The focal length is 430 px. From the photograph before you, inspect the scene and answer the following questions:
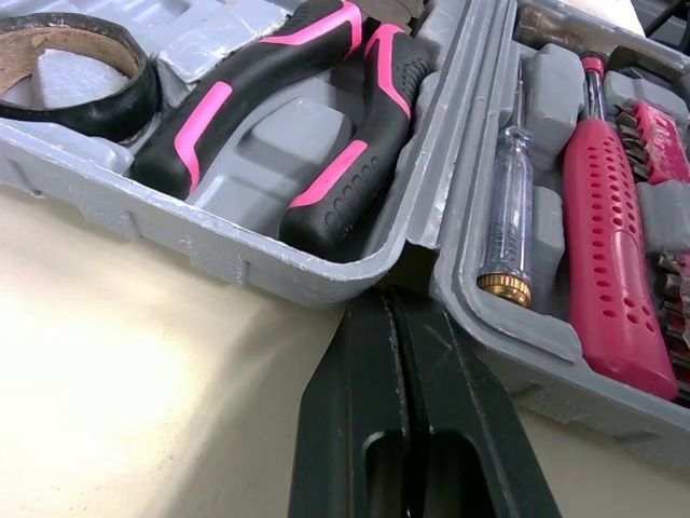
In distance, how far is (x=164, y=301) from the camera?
0.091 metres

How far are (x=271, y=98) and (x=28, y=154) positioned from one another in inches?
2.48

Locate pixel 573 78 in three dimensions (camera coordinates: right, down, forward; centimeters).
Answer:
(8.8, -7.1, 16.2)

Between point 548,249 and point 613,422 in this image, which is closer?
point 613,422

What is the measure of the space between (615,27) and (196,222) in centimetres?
21.9

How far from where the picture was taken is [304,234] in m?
0.084

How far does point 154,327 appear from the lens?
3.47 inches

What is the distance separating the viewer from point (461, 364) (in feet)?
0.219

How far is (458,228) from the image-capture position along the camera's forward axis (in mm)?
94

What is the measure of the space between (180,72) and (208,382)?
2.95 inches

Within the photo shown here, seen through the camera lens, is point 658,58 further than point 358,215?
Yes

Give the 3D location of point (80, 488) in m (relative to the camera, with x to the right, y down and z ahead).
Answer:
(-0.046, 0.039, 0.073)

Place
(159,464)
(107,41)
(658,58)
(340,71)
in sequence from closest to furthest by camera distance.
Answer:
(159,464)
(107,41)
(340,71)
(658,58)

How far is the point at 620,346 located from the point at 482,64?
0.342 ft

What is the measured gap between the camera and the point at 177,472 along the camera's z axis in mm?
77

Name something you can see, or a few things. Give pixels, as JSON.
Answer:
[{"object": "clear-handled screwdriver", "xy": [507, 232]}]

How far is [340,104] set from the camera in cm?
12.9

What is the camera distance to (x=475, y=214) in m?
0.097
